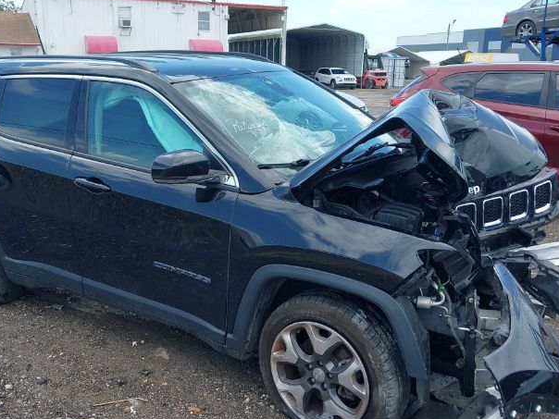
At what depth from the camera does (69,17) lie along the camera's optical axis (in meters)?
30.9

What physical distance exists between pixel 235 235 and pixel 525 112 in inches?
203

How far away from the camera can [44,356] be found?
368 centimetres

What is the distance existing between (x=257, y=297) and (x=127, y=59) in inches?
69.2

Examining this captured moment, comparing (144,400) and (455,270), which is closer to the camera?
(455,270)

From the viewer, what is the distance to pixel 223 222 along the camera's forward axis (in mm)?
2918

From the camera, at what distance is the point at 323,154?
3.06m

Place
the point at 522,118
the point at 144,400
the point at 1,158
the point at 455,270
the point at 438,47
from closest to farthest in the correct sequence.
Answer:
1. the point at 455,270
2. the point at 144,400
3. the point at 1,158
4. the point at 522,118
5. the point at 438,47

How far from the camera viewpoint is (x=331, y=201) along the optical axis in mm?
2914

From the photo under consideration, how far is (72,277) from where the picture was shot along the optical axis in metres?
3.64

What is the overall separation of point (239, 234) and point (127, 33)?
32568 mm

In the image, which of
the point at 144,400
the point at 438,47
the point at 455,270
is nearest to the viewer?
the point at 455,270

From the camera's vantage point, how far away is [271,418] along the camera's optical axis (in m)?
3.06

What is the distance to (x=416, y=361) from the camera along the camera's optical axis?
254 cm

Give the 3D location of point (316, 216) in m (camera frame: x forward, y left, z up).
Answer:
(2.74, -0.18, -0.04)

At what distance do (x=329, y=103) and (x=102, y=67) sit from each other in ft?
4.95

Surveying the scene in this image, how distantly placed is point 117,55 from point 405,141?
80.4 inches

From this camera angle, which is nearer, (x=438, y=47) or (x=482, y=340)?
(x=482, y=340)

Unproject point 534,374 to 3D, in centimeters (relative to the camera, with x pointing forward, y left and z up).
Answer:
(226, -98, -64)

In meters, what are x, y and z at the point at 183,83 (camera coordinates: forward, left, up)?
(3.31, 0.55, 0.72)

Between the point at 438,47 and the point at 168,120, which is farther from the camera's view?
the point at 438,47

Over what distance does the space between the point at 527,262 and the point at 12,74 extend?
139 inches

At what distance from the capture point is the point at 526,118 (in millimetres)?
6801
